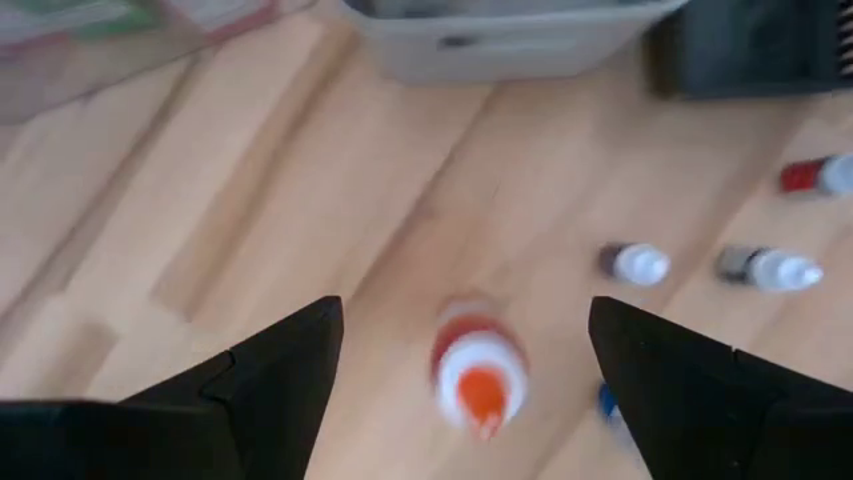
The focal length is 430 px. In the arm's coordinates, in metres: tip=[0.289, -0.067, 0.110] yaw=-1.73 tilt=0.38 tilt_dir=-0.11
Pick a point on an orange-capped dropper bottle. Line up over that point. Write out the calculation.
Orange-capped dropper bottle: at (477, 366)
Where the gripper would land: (454, 287)
Error right in the image: about 0.004 m
Error up in the image: about -0.019 m
Image right, in the arm's axes = (cos(yaw), sin(yaw)) = (cos(-1.73), sin(-1.73)) = (-0.159, -0.987)
Image up, in the arm's axes = (-sin(yaw), cos(yaw)) = (0.987, -0.159)
Move = error right * image right + error up * image up = 0.004 * (-0.159, -0.987) + (-0.019) * (0.987, -0.159) = (-0.019, -0.001) m
Target = tip + move = (0.289, -0.067) + (-0.019, -0.001) = (0.270, -0.068) m
Distance to move = sqrt((-0.019)^2 + (-0.001)^2) = 0.019 m
Lined up before the move (within 0.02 m)? 0.019 < 0.02, so yes
